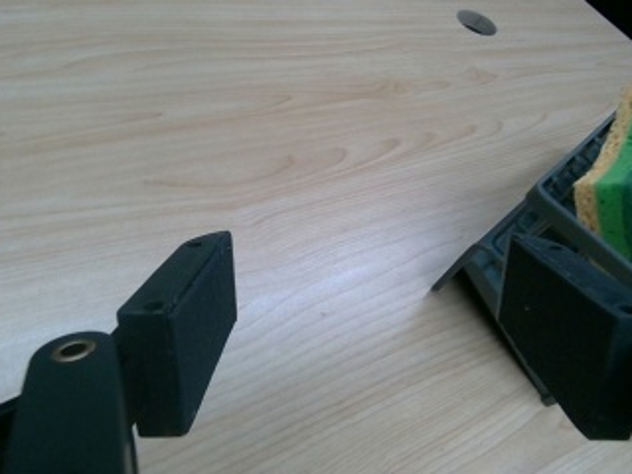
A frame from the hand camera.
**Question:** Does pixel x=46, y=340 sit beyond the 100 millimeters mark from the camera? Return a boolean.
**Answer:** true

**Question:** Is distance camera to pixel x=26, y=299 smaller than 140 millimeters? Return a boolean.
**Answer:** false

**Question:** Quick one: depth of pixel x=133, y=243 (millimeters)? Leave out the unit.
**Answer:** 241

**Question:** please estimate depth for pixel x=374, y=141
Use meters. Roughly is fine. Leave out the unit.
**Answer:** 0.33

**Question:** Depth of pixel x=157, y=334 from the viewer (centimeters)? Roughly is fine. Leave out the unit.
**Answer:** 7

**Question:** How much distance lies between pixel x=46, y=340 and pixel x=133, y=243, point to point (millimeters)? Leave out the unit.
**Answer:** 63

